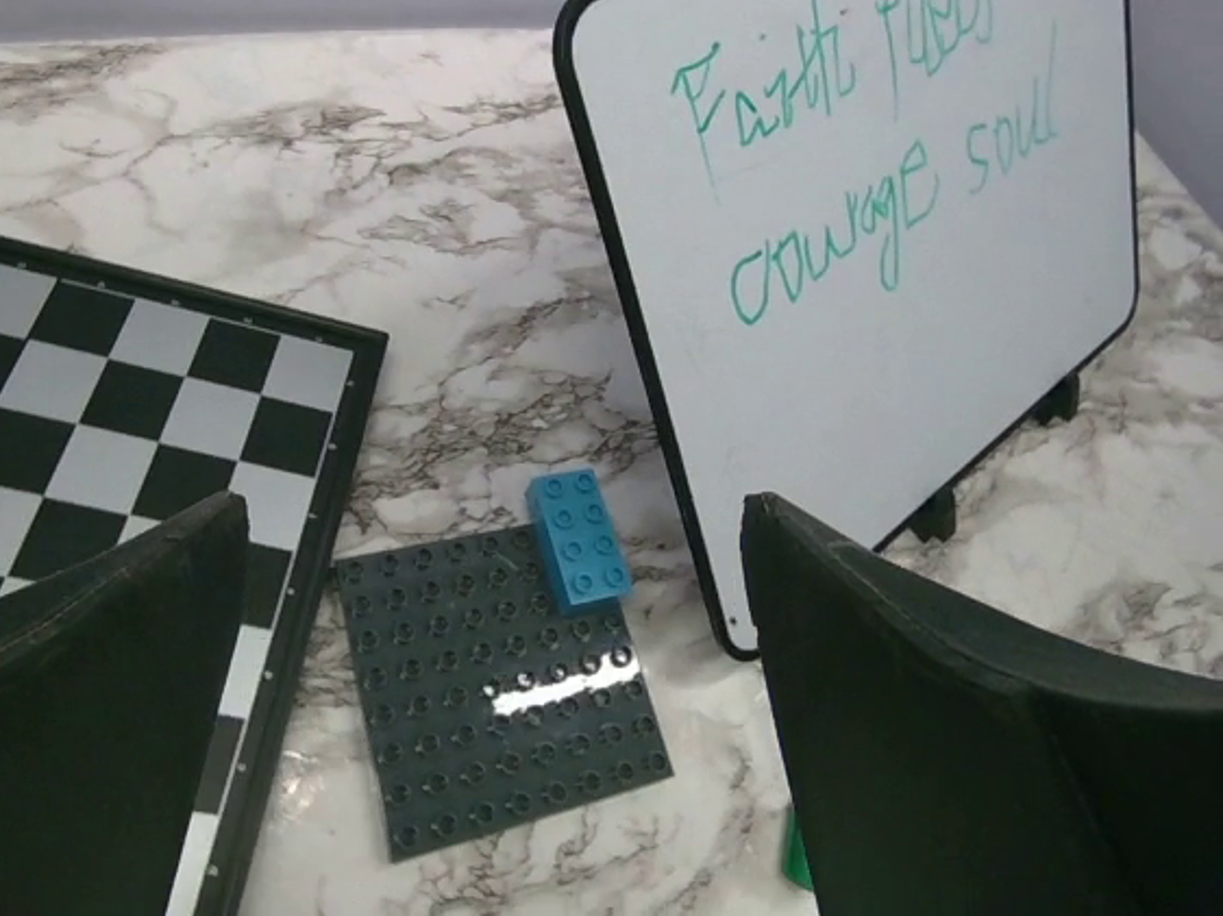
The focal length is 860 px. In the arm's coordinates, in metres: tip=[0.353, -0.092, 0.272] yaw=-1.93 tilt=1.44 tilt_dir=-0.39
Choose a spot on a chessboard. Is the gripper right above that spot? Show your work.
Chessboard: pixel (35, 403)
Where the gripper would land: (374, 752)
Gap right in the picture ≈ -0.163 m
Gap up in the picture ≈ 0.136 m
Picture right, in the arm's axes = (cos(yaw), sin(yaw)) = (cos(-1.93), sin(-1.93)) = (-0.352, -0.936)
Picture up, in the arm's axes = (-sin(yaw), cos(yaw)) = (0.936, -0.352)
Move = gap right * picture right + gap up * picture up = -0.163 * (-0.352, -0.936) + 0.136 * (0.936, -0.352) = (0.185, 0.105) m
Target = tip + move = (0.353, -0.092) + (0.185, 0.105) = (0.538, 0.013) m
Length of the move = sqrt(0.185^2 + 0.105^2) = 0.213 m
Lined up (within 0.02 m)? 0.213 >= 0.02, so no
